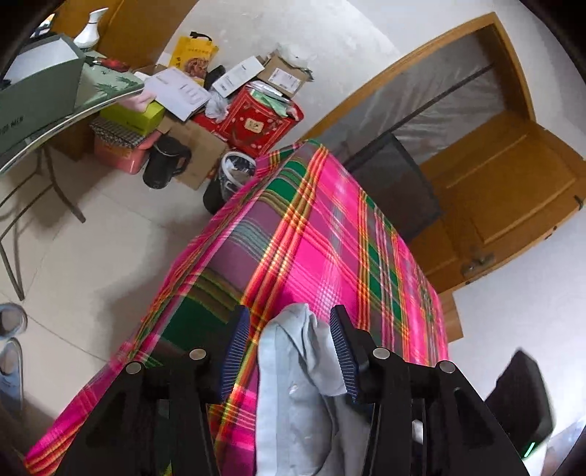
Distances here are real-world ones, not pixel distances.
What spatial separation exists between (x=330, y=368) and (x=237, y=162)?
3.205 ft

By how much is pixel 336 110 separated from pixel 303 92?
0.194 metres

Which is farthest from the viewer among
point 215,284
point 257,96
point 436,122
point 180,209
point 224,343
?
point 436,122

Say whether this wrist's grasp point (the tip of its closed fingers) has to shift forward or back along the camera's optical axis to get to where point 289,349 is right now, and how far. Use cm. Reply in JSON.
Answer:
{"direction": "forward", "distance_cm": 2.7}

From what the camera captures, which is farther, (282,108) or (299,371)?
(282,108)

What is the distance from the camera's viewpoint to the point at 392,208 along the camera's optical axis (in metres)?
0.823

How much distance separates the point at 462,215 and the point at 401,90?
85.0 centimetres

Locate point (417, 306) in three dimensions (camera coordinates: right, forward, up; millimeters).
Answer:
(294, 460, -131)

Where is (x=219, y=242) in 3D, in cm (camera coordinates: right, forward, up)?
(-5.9, 18.0, 0.7)

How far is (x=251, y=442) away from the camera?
10.6 cm

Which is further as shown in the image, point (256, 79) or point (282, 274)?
point (256, 79)

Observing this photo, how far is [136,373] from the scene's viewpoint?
0.192ft

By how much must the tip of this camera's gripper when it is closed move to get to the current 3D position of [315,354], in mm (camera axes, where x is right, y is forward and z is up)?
(18, 29, -45)

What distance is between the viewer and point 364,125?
4.199ft

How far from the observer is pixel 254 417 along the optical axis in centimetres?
12.0

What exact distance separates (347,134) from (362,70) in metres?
0.568

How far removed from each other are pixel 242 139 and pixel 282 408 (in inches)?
38.28

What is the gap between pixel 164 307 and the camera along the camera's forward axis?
0.139 meters

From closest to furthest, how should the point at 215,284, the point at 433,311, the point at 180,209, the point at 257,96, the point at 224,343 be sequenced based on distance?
the point at 224,343
the point at 215,284
the point at 433,311
the point at 257,96
the point at 180,209

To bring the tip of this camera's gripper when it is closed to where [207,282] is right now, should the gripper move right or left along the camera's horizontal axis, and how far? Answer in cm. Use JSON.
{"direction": "left", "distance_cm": 5.9}

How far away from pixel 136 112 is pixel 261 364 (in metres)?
0.916

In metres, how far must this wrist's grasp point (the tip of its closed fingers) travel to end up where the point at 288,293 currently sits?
0.068

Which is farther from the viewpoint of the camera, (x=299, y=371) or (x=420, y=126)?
(x=420, y=126)

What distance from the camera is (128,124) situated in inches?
23.55

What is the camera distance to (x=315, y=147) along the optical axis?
448 mm

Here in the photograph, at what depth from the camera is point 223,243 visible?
7.08 inches

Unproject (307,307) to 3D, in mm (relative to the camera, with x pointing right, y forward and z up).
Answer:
(12, 170, -44)
